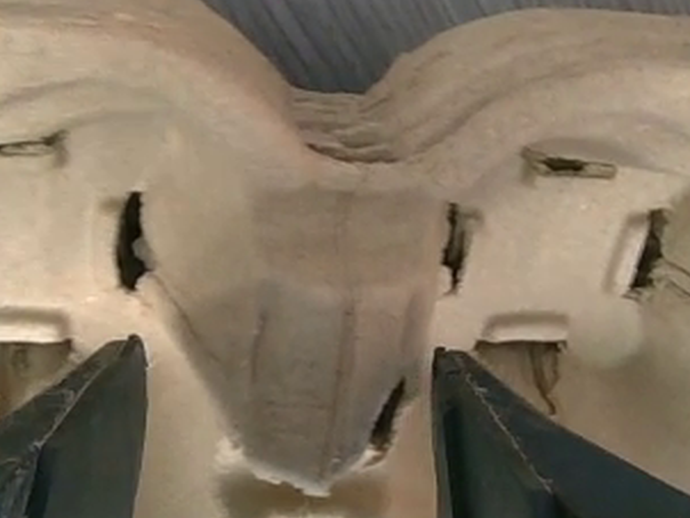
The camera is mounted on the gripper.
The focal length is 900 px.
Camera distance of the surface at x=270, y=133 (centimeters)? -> 11.8 centimetres
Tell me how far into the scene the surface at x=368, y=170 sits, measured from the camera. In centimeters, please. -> 12.4 centimetres
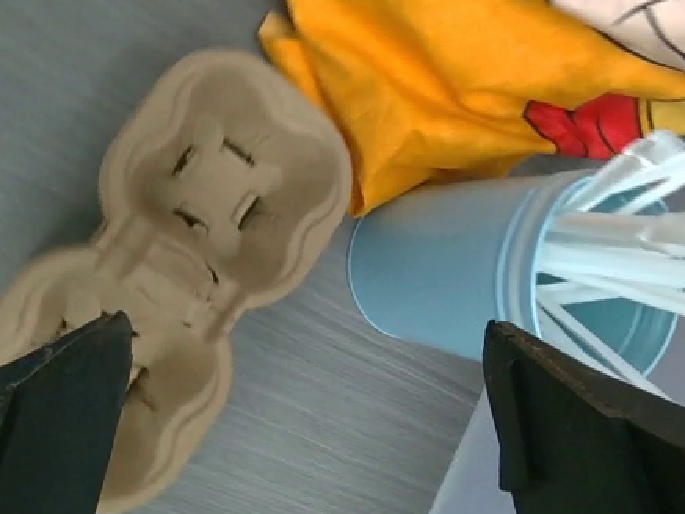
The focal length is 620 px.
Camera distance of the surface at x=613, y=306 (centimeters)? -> 33.2 centimetres
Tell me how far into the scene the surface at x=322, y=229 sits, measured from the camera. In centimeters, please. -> 30.0 centimetres
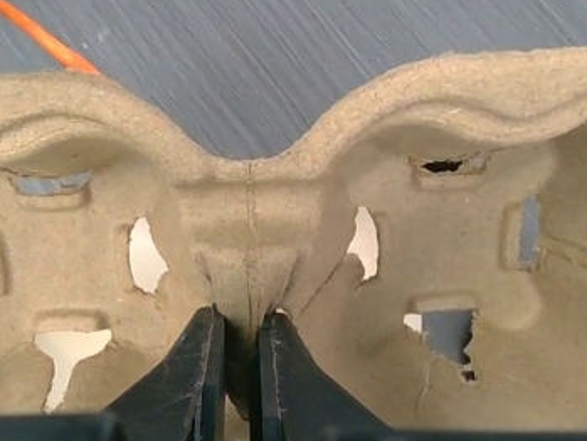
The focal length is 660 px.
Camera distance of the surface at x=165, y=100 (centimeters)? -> 52.6 centimetres
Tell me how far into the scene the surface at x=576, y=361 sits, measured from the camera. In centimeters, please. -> 17.1 centimetres
